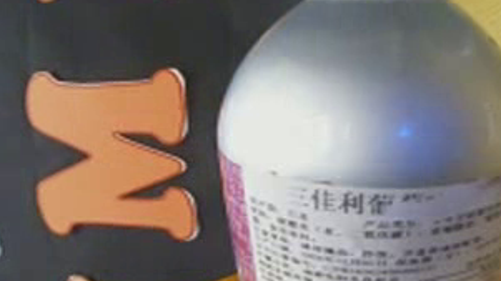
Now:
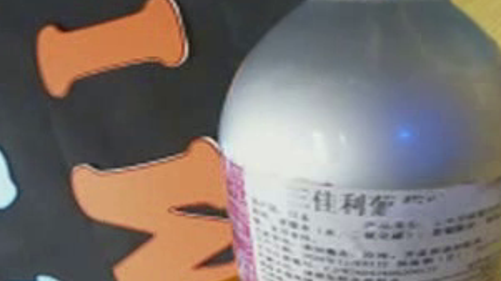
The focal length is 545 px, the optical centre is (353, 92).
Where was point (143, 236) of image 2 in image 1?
[79, 156]
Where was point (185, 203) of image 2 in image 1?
[132, 130]
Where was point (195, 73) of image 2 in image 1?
[184, 3]
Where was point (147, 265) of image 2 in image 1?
[73, 186]
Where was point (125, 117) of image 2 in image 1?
[101, 34]
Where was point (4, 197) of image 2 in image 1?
out of view
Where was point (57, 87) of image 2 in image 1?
out of view
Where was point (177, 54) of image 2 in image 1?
out of view
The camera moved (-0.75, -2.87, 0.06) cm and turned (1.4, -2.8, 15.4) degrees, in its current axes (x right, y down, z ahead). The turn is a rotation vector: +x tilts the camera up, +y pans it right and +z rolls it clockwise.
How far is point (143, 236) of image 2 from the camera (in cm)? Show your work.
Match in image 1: (79, 156)
Lens distortion: too large to triangulate
Depth by eye ≈ 95.0 cm
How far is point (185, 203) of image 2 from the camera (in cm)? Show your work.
Match in image 1: (132, 130)
Lens distortion: too large to triangulate
Depth by eye ≈ 94.7 cm
